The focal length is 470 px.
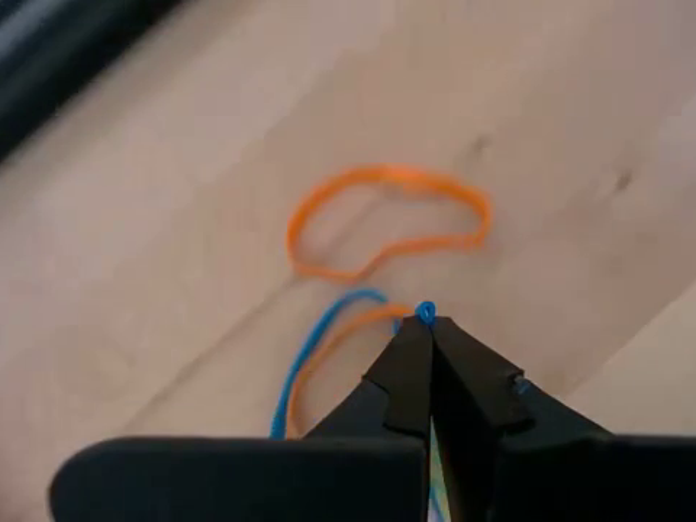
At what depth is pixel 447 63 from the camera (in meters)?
0.171

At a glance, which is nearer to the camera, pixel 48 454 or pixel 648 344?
pixel 648 344

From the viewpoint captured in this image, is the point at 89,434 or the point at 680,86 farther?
the point at 89,434

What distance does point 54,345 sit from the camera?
0.185 metres

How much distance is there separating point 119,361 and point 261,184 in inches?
3.31

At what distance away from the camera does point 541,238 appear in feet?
0.514

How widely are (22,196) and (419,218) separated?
0.520 ft

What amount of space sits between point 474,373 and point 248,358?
11.2 cm

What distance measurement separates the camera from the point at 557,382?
5.89 inches

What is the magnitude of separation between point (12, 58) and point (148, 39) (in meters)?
0.049

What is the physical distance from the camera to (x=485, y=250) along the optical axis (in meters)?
0.160

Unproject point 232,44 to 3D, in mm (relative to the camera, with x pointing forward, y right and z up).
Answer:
(188, -45, 85)

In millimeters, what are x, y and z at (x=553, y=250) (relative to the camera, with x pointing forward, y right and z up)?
(155, 70, 4)

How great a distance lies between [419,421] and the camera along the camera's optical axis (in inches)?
2.39

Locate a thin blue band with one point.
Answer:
(305,353)

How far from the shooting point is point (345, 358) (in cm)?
16.4

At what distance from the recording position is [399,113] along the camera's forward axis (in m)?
0.172
